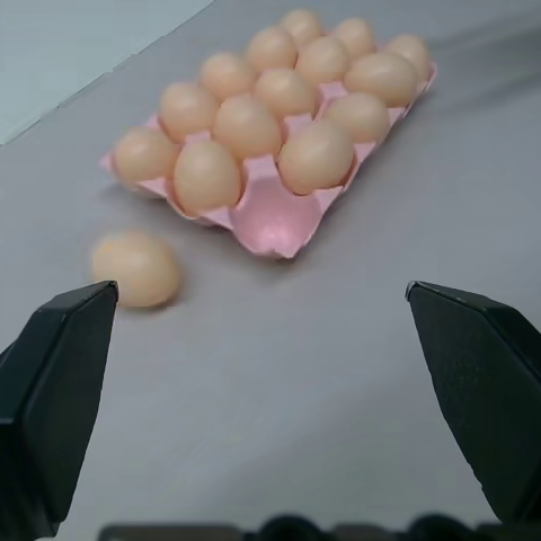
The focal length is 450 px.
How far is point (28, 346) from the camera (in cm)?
6.8
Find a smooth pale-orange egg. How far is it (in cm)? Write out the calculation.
Location: (387, 76)
Opposite edges: (352, 64), (416, 90)
Size in the image = sqrt((416 - 352)^2 + (90 - 64)^2) = 69 px
Actual size: about 4.6 cm
Depth = focal length * actual size / size in the image = 450 * 4.6 / 69 = 30.0 cm
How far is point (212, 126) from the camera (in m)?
0.274
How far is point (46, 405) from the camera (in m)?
0.064
